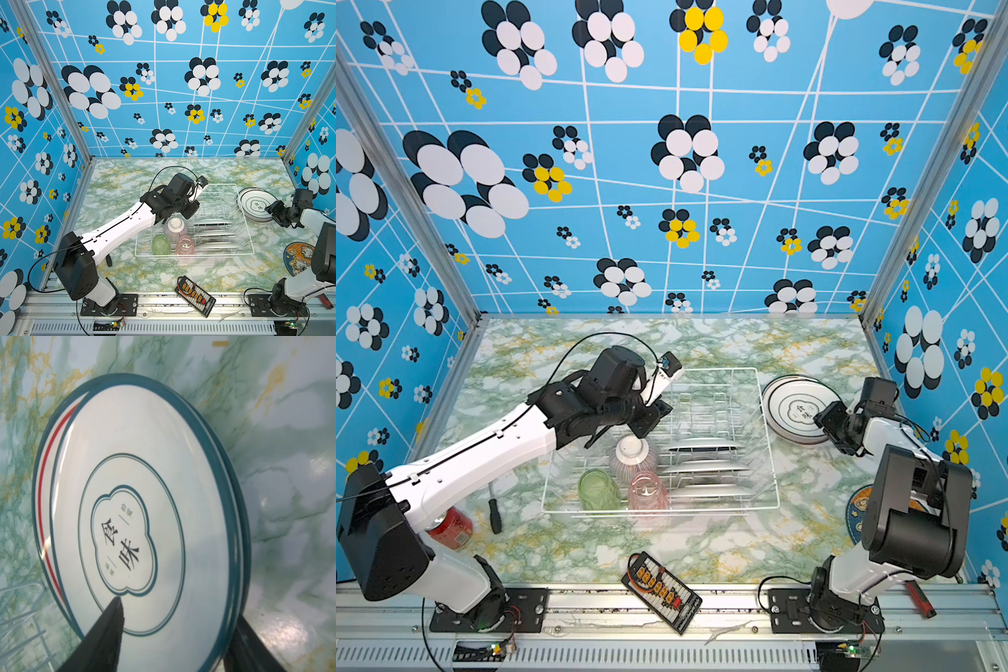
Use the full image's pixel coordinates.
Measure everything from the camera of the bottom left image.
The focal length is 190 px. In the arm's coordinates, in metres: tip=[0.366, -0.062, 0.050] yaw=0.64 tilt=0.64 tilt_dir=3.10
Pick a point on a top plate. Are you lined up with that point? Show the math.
Top plate: pixel (147, 453)
Where the gripper would land, going straight down: (181, 590)
Error right in the picture ≈ -0.022 m
Error up in the picture ≈ 0.075 m
Picture right, in the arm's axes = (cos(yaw), sin(yaw)) = (cos(0.64), sin(0.64)) = (0.802, 0.597)
Picture up, in the arm's axes = (-sin(yaw), cos(yaw)) = (-0.597, 0.802)
Move = error right · picture right + error up · picture up = -0.022 · (0.802, 0.597) + 0.075 · (-0.597, 0.802) = (-0.062, 0.047) m
Target = tip + move = (0.366, -0.062) + (-0.062, 0.047) = (0.304, -0.015) m
Length of the move = √((-0.062)² + 0.047²) = 0.078 m
Lined up (within 0.02 m)? 0.078 ≥ 0.02, so no
